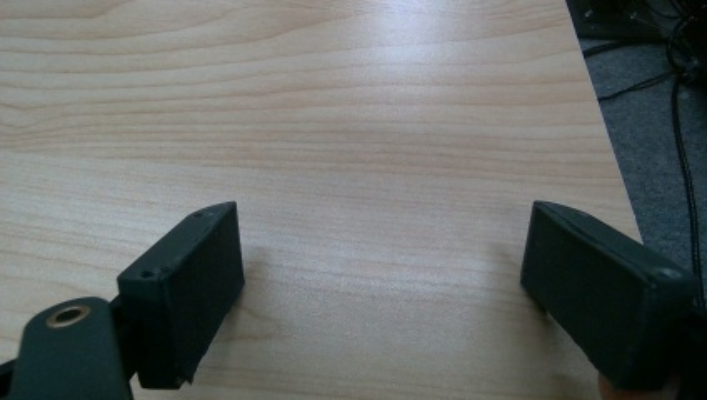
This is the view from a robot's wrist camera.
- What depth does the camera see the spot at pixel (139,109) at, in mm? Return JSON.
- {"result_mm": 132}
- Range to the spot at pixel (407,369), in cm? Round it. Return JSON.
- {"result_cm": 9}
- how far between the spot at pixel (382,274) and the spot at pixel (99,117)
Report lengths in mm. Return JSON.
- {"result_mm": 116}
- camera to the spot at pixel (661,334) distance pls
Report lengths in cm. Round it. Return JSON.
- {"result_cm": 6}
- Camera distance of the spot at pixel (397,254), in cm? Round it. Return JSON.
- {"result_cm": 11}
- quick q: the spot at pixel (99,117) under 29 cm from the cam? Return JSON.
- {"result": true}
